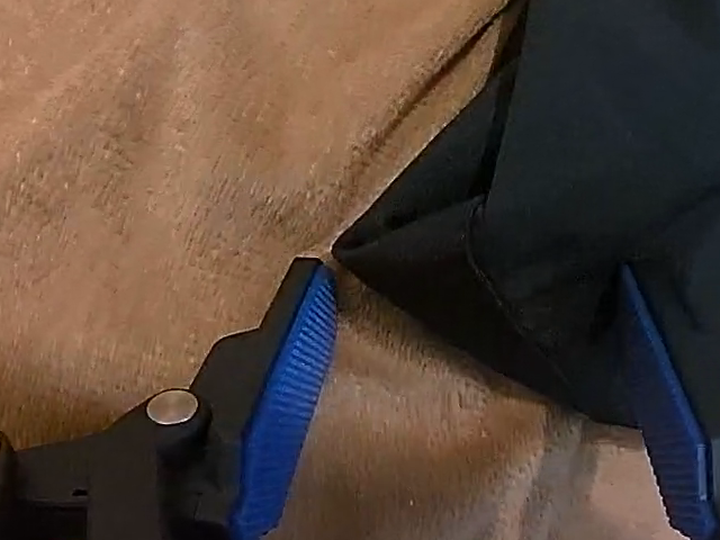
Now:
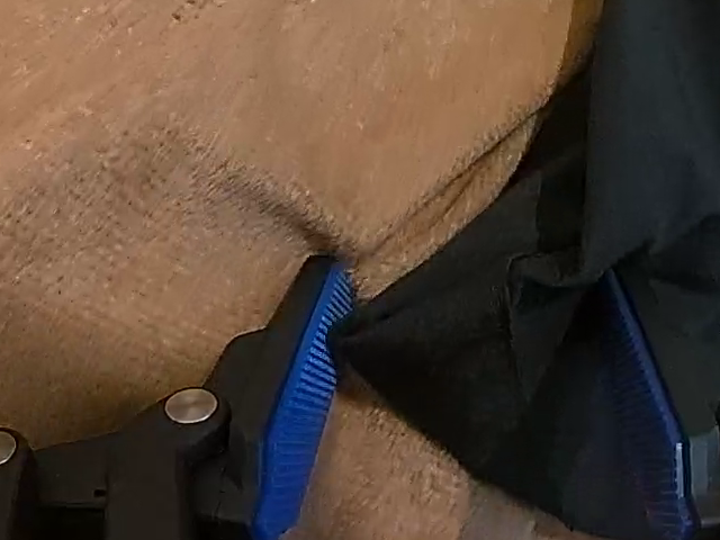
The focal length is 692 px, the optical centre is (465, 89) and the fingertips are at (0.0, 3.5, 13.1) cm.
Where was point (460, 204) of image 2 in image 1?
[442, 103]
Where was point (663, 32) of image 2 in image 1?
out of view
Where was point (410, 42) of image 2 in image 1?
out of view
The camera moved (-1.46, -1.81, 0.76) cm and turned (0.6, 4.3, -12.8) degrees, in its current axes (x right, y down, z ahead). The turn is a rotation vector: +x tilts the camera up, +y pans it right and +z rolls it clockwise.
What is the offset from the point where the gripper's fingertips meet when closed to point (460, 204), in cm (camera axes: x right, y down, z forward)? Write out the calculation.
In image 1: (442, 103)
Lens distortion: small
With the camera's turn undone = (442, 103) rotated by (-0.6, -4.3, 12.8) degrees = (387, 99)
Shift in y = 99 − 204 = -105 px
Pixels from centre = 99 − 89 = 10 px
Depth = (focal length × move down − pixels from centre × move ahead) ÷ shift = (692 × (-1.81) − 10 × 0.76) ÷ (-105) = (-1252.52 − 7.6) ÷ (-105) = -1260.12 ÷ (-105) = 12.0 cm
Right of the camera = (x − centre x) × depth ÷ focal length = (460 − 465) × 12.0 ÷ 692 = -0.1 cm
Down from the camera = (y − centre y) × depth ÷ focal length = (204 − 89) × 12.0 ÷ 692 = 2.0 cm
Offset = (right, down, depth) − fingertips = (-0.1, 2.0, 12.0) − (0.0, 3.5, 13.1) = (-0.1, -1.5, -1.1) cm
Would the fingertips close on that exact spot? maybe
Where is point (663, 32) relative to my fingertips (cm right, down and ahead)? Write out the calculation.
In image 1: out of view, so can't triangulate
Depth ≈ 13.6 cm
Right of the camera = (x − centre x) × depth ÷ focal length = (663 − 465) × 13.6 ÷ 692 = 3.9 cm
Down from the camera = (y − centre y) × depth ÷ focal length = (32 − 89) × 13.6 ÷ 692 = -1.1 cm
Offset = (right, down, depth) − fingertips = (3.9, -1.1, 13.6) − (0.0, 3.5, 13.1) = (3.9, -4.6, 0.5) cm
Would the fingertips close on that exact spot? no
